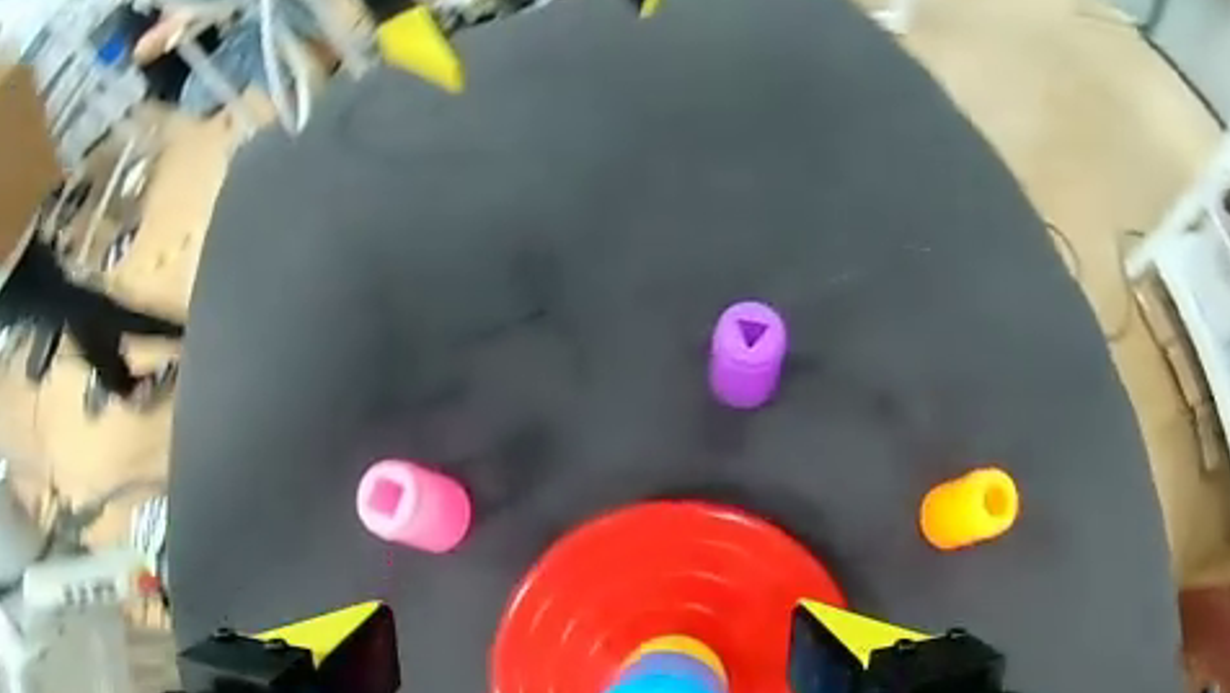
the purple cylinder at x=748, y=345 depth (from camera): 24.3 centimetres.
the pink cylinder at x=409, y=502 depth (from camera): 23.1 centimetres.
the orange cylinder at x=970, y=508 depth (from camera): 19.5 centimetres.
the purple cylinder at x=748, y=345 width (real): 3.1 centimetres.
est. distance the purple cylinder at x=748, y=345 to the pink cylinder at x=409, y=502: 16.8 centimetres.
